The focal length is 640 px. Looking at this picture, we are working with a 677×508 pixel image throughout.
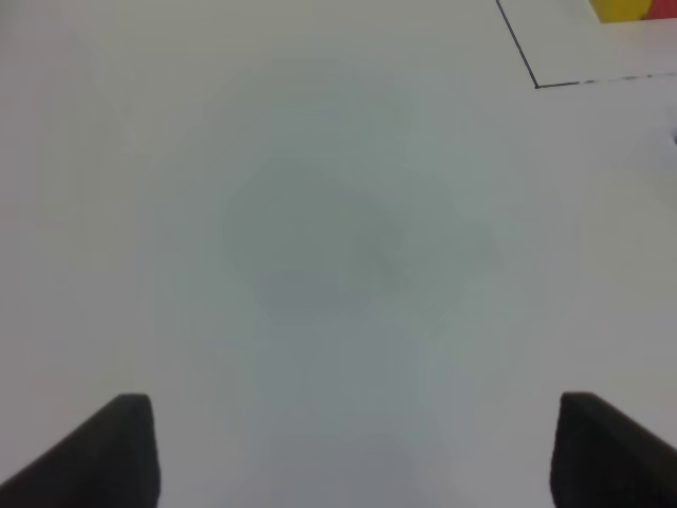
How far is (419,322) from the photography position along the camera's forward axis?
0.39 meters

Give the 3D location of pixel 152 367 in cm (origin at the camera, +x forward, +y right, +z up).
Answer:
(37.3, -11.1, -6.3)

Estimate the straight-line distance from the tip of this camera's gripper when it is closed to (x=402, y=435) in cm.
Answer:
23.5

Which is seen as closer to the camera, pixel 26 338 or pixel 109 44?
pixel 26 338

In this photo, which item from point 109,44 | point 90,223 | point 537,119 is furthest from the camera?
point 109,44

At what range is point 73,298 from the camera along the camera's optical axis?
0.40 metres

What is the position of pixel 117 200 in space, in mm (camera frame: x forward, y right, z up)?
(454, -159, 40)

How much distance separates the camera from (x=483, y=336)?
38.6 centimetres

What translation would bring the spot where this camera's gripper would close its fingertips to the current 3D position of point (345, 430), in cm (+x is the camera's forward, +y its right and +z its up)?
(22.6, -0.3, -6.3)

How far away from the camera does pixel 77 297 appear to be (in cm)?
40.3

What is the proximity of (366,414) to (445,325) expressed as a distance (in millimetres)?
76

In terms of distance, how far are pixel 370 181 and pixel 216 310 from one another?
0.15 m

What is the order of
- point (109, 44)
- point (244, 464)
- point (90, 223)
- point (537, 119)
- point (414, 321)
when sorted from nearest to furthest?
point (244, 464) → point (414, 321) → point (90, 223) → point (537, 119) → point (109, 44)

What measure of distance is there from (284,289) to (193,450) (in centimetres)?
11.2

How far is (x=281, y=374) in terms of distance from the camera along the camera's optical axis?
0.37 meters

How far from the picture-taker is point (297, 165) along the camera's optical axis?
47.4 centimetres

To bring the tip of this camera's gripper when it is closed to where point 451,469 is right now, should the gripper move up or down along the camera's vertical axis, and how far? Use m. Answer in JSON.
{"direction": "down", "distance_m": 0.080}

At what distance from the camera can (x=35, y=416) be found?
354 mm

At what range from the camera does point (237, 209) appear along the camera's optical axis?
44.9cm

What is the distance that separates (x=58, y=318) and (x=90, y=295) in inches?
0.88

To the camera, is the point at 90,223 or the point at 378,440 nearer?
the point at 378,440

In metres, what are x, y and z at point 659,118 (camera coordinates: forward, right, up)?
(0.500, 0.243, 0.108)

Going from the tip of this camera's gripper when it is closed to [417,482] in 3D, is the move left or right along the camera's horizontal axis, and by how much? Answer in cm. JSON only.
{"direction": "right", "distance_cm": 3.4}

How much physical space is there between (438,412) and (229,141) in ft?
0.85

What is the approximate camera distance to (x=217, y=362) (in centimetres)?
37.5

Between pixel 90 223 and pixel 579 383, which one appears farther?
pixel 90 223

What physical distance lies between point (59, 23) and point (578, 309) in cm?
50.2
